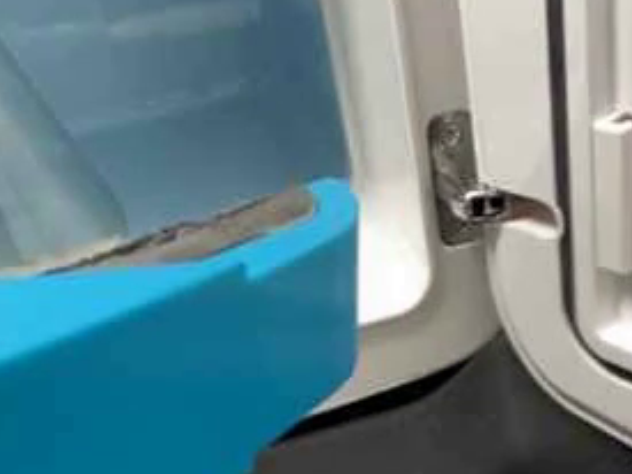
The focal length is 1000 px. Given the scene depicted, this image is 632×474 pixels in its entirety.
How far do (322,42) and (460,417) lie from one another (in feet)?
0.416

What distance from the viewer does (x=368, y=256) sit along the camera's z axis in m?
0.294

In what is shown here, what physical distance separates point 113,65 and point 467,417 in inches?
8.70

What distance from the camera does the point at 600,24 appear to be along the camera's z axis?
19.7 cm

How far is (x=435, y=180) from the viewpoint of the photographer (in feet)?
0.838

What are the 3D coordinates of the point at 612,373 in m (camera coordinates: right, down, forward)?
(0.069, 0.031, 0.226)

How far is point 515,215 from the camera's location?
0.238m

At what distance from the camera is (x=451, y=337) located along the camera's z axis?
10.72 inches

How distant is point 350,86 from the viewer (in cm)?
30.7

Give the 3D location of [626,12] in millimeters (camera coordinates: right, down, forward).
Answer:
(60, -43, 195)

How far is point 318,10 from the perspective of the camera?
12.39 inches

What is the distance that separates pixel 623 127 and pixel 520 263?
51 mm

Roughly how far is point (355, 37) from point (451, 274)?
0.236ft

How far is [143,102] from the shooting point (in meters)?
0.409

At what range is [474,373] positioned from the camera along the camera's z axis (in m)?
0.273

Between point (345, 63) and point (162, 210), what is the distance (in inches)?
3.67

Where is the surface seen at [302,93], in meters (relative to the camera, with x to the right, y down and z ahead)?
(-0.004, -0.048, 0.345)
